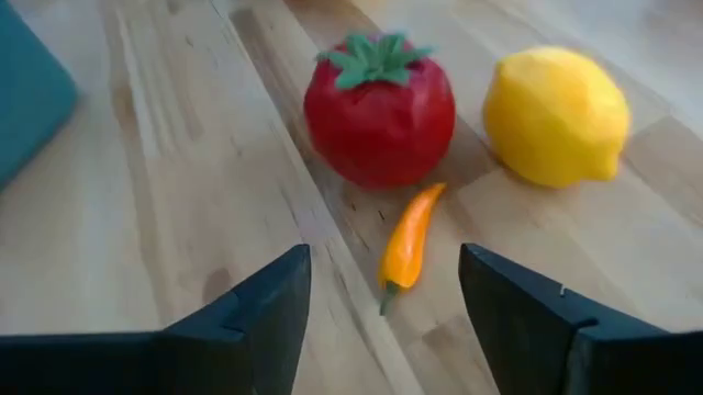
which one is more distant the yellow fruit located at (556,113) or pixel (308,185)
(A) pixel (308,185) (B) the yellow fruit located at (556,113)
(A)
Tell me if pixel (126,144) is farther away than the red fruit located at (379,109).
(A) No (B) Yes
(B)
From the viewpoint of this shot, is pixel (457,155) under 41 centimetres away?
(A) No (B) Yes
(B)
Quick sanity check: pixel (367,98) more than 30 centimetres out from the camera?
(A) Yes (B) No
(B)
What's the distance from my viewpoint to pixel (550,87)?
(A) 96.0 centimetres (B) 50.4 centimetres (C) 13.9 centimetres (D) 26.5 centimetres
(C)
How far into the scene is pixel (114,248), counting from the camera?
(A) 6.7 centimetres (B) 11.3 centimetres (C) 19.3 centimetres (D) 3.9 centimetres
(C)
